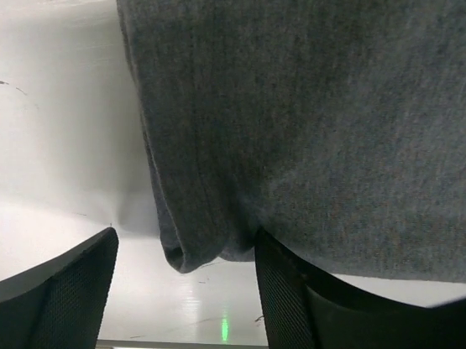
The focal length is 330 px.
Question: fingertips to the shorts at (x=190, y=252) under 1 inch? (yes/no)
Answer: Yes

